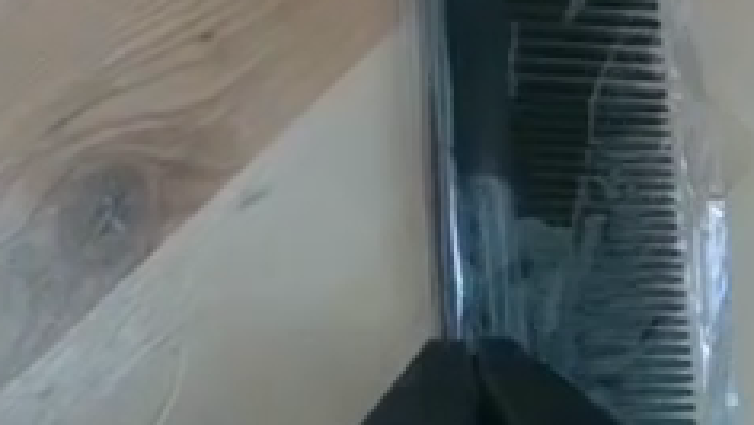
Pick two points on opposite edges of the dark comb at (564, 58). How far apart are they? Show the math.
Actual size ≈ 2.6 cm
Opposite edges: (433, 70), (666, 50)
Apparent size = sqrt((666 - 433)^2 + (70 - 50)^2) = 234 px
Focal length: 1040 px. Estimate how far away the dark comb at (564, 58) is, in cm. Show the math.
Distance = focal length * actual size / apparent size = 1040 * 2.6 / 234 = 11.6 cm
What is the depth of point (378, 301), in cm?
10.4
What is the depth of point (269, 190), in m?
0.11
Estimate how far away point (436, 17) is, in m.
0.11
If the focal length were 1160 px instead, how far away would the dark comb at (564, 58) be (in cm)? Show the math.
Distance = focal length * actual size / apparent size = 1160 * 2.6 / 234 = 12.9 cm
